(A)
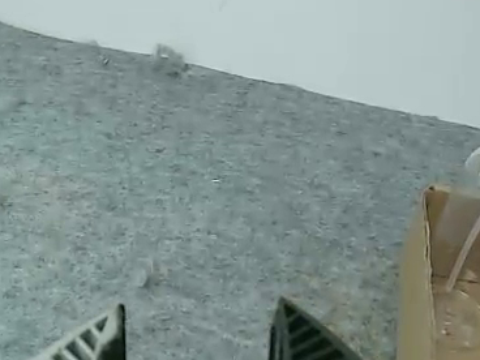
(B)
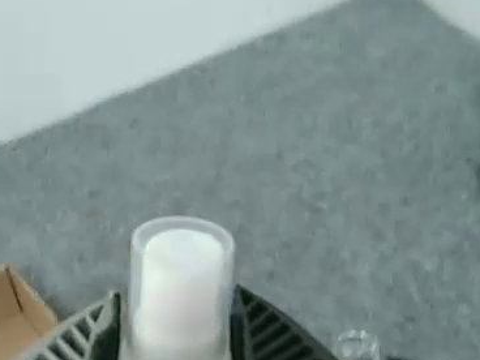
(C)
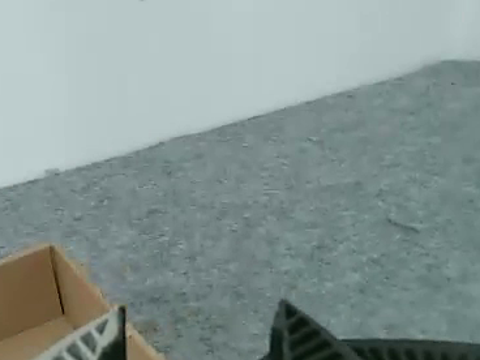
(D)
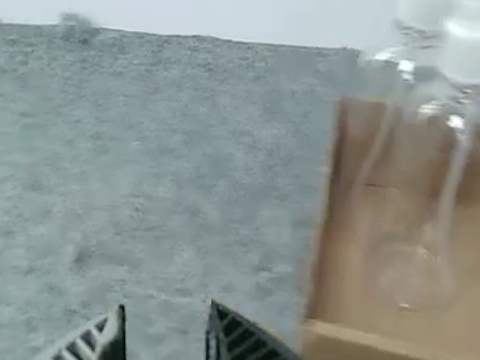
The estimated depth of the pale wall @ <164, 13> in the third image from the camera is 55.9 centimeters.
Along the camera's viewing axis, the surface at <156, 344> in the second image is 11.5 centimeters out.
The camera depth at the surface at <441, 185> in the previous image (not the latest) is 54.8 centimeters.
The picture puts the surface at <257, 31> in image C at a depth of 61.4 centimeters.
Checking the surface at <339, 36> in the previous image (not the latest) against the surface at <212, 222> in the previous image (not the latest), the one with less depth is the surface at <212, 222> in the previous image (not the latest).
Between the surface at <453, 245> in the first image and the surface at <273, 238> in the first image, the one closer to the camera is the surface at <453, 245> in the first image.
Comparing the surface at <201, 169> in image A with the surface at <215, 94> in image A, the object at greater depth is the surface at <215, 94> in image A.
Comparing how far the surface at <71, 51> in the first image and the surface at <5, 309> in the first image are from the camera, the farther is the surface at <71, 51> in the first image.
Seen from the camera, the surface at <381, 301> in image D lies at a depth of 29.9 centimeters.
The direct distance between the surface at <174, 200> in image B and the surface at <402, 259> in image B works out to 19.1 centimeters.
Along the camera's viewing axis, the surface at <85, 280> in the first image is 29.9 centimeters out.
